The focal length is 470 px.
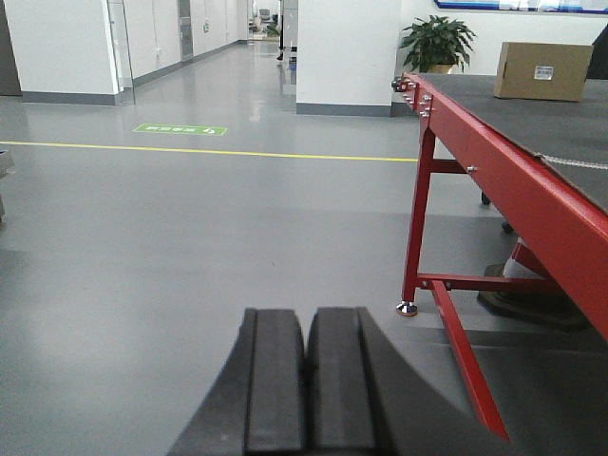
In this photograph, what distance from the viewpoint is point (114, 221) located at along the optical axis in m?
2.213

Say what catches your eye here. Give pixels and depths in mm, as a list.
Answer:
- dark tabletop [532,119]: 1073 mm

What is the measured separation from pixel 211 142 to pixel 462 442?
138.11 inches

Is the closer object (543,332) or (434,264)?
(543,332)

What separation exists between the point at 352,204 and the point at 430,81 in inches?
37.45

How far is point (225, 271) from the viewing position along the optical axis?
1.838 m

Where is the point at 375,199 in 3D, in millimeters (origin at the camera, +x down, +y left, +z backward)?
(-61, -402, -2561)

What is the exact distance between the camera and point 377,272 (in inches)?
73.51

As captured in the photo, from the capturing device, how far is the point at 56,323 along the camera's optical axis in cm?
152.6

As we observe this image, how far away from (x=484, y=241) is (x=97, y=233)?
1.750 metres

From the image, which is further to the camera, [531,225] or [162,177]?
[162,177]

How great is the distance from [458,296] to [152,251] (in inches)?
48.72

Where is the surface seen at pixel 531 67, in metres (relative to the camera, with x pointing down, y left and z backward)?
(-0.394, -0.634, -1.302)

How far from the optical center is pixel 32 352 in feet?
4.589

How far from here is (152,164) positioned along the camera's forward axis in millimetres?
2971

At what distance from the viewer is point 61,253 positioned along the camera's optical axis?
192.7 cm

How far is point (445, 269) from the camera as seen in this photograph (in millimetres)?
1916

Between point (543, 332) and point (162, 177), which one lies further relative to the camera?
point (162, 177)
